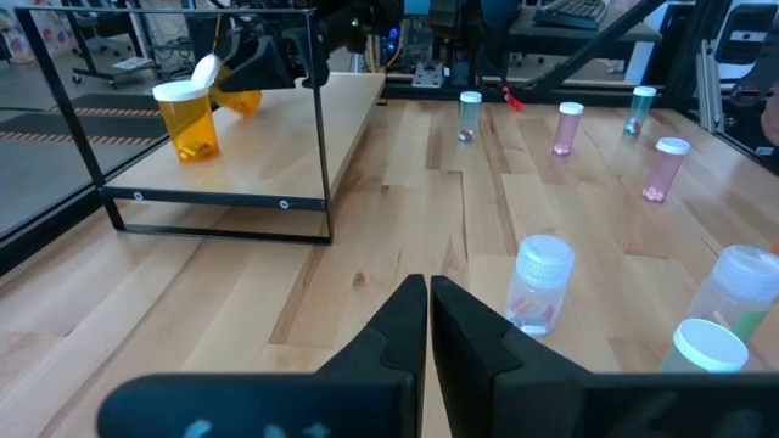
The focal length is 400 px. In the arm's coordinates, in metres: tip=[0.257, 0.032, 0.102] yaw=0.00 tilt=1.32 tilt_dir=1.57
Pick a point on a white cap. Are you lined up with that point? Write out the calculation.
White cap: at (707, 342)
Going straight down, the gripper lands: below the image
Offset right in the image ≈ 0.134 m
Offset up in the image ≈ 0.037 m
Image right, in the arm's axes = (cos(yaw), sin(yaw)) = (cos(0.00), sin(0.00)) = (1.000, 0.000)
Image up, in the arm's axes = (-sin(yaw), cos(yaw)) = (0.000, 1.000)
Move = offset right × image right + offset up × image up = 0.134 × (1.000, 0.000) + 0.037 × (0.000, 1.000) = (0.134, 0.037) m
Goal = tip + move = (0.257, 0.032) + (0.134, 0.037) = (0.391, 0.069) m
Length of the move = √(0.134² + 0.037²) = 0.139 m
Lined up (within 0.02 m)? 0.139 ≥ 0.02, so no
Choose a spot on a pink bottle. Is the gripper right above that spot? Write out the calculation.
Pink bottle: at (672, 146)
Going straight down, the gripper lands: below the image
Offset right in the image ≈ 0.246 m
Offset up in the image ≈ 0.257 m
Image right, in the arm's axes = (cos(yaw), sin(yaw)) = (cos(0.00), sin(0.00)) = (1.000, 0.000)
Image up, in the arm's axes = (-sin(yaw), cos(yaw)) = (0.000, 1.000)
Move = offset right × image right + offset up × image up = 0.246 × (1.000, 0.000) + 0.257 × (0.000, 1.000) = (0.246, 0.257) m
Goal = tip + move = (0.257, 0.032) + (0.246, 0.257) = (0.503, 0.289) m
Length of the move = √(0.246² + 0.257²) = 0.356 m
Lined up (within 0.02 m)? 0.356 ≥ 0.02, so no
